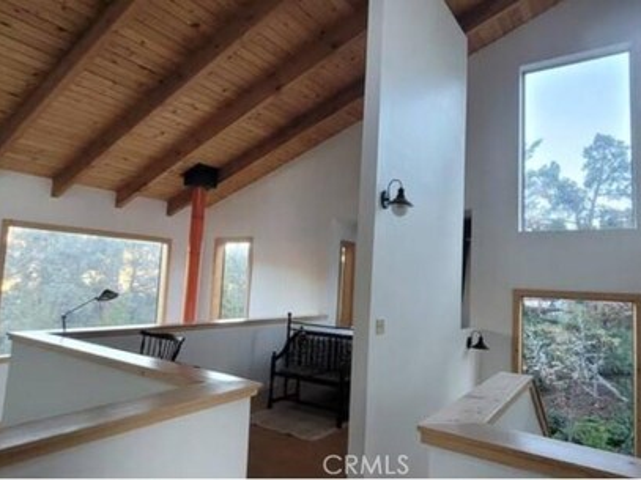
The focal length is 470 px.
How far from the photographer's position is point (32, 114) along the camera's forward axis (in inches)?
168

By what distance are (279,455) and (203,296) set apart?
13.2 ft

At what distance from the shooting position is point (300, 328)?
4.80m

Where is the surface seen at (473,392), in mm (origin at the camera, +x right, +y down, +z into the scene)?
(642, 639, 1914)

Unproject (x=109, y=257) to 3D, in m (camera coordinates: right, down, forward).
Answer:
(-2.70, 0.22, 6.21)

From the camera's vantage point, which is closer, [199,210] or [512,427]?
[512,427]

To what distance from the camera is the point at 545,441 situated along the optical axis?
130 centimetres

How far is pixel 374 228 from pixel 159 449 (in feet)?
5.45

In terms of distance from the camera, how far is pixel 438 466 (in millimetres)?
1415

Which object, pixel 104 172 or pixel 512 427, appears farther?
pixel 104 172

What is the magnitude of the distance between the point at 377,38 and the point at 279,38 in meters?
1.74

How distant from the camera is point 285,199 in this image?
21.4ft

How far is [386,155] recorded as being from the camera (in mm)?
2964

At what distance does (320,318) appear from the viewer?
18.7 ft

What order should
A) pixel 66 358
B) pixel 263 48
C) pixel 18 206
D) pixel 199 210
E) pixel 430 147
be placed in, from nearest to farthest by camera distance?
pixel 66 358 → pixel 430 147 → pixel 263 48 → pixel 18 206 → pixel 199 210

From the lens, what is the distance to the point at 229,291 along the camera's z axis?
22.8ft

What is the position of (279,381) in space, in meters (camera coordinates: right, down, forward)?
(-0.41, 1.45, 4.82)

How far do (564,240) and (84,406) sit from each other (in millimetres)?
4469

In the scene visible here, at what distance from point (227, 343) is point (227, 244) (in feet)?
9.53

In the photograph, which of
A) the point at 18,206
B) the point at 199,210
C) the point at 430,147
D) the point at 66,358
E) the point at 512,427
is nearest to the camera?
the point at 512,427

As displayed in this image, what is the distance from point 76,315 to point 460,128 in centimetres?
494

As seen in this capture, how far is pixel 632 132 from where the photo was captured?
14.7ft

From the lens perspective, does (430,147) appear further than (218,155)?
No
